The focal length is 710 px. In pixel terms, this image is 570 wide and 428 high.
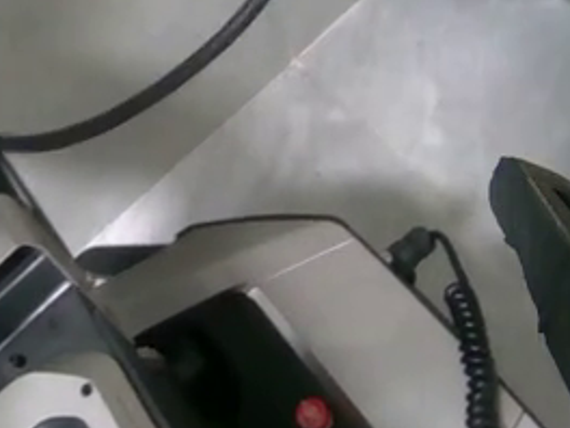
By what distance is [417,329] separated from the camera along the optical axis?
1.847 feet

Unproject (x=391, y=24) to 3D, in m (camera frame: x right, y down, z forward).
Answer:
(0.132, -0.242, 0.934)

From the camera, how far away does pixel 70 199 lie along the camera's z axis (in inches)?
35.54

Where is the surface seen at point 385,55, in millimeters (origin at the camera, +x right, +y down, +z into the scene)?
(122, -201, 922)

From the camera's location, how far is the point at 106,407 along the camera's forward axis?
1.293 feet

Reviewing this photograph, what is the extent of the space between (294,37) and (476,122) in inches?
9.94

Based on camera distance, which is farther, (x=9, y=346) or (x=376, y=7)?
(x=376, y=7)

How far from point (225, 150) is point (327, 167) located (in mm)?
148

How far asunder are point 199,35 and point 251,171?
7.50 inches

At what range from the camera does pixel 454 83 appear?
2.876 ft

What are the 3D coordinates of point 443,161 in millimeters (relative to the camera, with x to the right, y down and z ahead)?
(176, -62, 848)

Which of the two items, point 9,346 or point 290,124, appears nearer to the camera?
point 9,346

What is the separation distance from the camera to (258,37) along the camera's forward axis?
2.961 ft

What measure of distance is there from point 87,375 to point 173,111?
547 mm

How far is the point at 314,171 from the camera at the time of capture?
89.9 cm

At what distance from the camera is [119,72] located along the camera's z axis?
80.9cm

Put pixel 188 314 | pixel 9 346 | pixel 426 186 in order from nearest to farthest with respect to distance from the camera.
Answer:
pixel 9 346 → pixel 188 314 → pixel 426 186

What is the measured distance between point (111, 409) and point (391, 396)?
0.236 meters

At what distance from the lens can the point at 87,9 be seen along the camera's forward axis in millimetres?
729

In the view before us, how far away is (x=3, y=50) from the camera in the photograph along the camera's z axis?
70.2cm

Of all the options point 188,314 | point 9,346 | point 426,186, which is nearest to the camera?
point 9,346

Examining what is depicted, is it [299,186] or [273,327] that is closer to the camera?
[273,327]

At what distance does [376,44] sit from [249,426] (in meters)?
0.549
